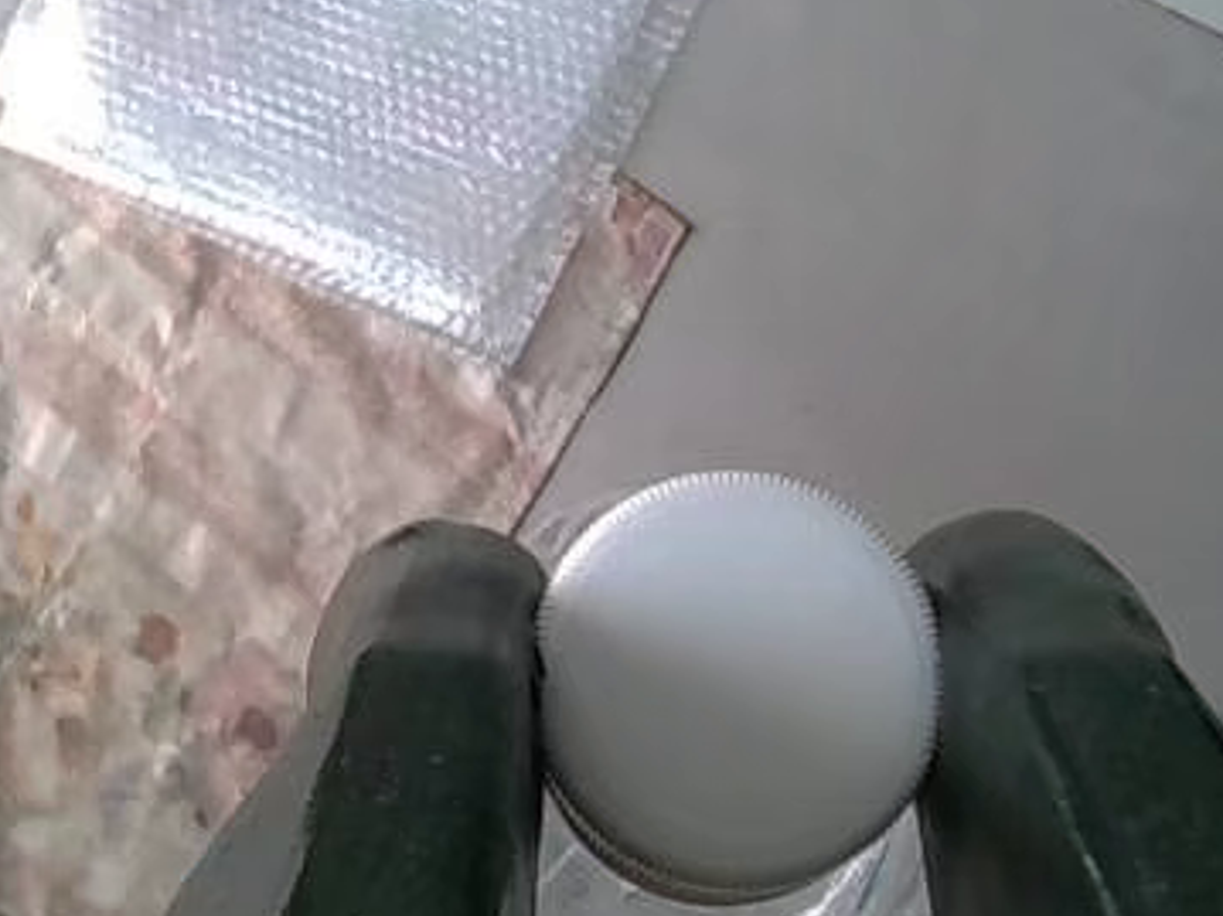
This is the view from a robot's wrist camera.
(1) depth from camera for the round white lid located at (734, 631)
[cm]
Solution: 8.5 centimetres
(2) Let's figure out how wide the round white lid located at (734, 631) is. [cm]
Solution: 2.4 centimetres
